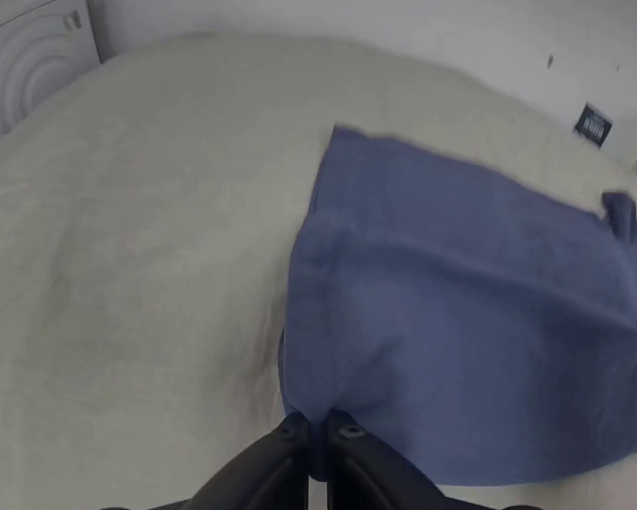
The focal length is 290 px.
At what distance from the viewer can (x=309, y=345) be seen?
16.7cm

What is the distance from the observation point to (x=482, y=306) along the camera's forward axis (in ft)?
0.636

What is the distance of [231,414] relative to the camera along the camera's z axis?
14.2cm

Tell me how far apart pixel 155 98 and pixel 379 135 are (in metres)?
0.356

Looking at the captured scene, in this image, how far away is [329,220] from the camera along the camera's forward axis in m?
0.220

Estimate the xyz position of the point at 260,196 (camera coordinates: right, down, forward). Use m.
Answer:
(-0.050, -0.052, 0.244)

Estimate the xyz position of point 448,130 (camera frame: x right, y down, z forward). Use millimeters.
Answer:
(186, -186, 372)

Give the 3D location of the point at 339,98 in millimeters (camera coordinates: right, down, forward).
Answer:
(31, -233, 390)

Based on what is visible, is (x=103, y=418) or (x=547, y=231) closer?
(x=103, y=418)

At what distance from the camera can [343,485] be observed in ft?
0.225

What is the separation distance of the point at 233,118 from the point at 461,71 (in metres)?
0.838

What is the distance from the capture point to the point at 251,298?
187mm

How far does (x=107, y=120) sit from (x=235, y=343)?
42.3 centimetres

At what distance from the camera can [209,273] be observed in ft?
0.641

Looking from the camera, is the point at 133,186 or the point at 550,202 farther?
the point at 550,202

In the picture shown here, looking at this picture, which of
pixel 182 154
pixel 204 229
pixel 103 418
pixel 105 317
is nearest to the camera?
pixel 103 418

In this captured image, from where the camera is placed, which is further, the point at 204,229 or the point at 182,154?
the point at 182,154

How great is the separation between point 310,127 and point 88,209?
25.8 centimetres

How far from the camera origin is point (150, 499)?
10.4cm

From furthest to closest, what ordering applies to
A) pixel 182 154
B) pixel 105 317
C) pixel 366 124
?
pixel 366 124 > pixel 182 154 > pixel 105 317

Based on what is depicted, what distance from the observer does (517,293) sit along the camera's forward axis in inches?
7.90

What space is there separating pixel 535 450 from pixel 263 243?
25.7cm

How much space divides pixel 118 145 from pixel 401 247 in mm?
350
